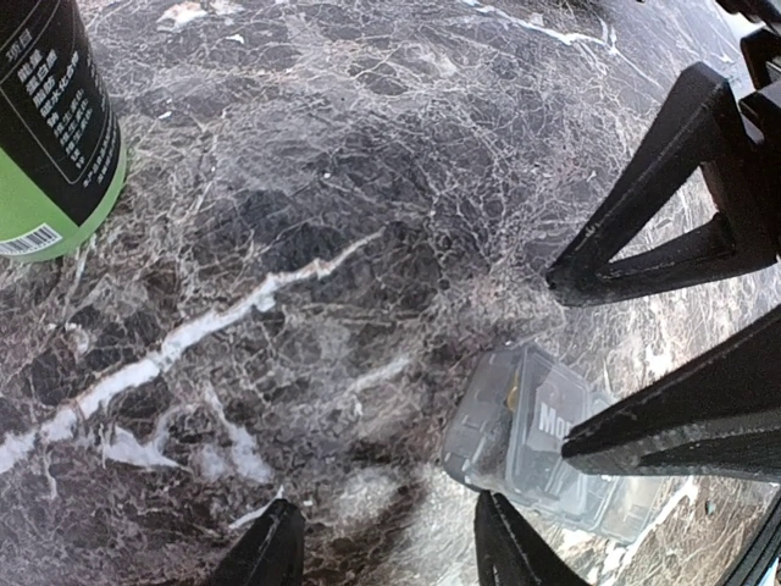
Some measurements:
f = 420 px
Looking at the gripper, is the green canister off to its left or its right? Answer in a sentence. It's left for the green canister.
